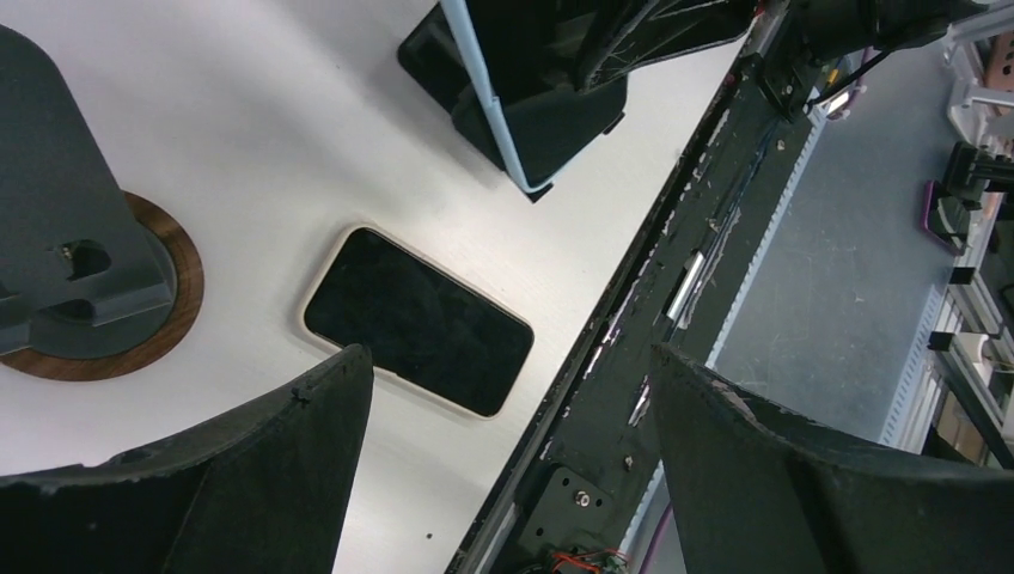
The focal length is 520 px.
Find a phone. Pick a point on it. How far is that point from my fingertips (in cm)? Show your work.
Where the fingertips would meet: at (508, 353), depth ≈ 14.9 cm
Phone: at (389, 304), depth ≈ 31.1 cm
Forward = object depth - fingertip depth = 31.1 - 14.9 = 16.2 cm
Right of the fingertips ≈ -7.4 cm
Down from the fingertips ≈ -0.9 cm
Straight-line distance = √(forward² + right² + down²) = √(16.2² + (-7.4)² + (-0.9)²) = 17.8 cm
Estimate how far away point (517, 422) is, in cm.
37.5
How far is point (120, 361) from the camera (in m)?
0.248
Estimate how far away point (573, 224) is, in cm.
39.5
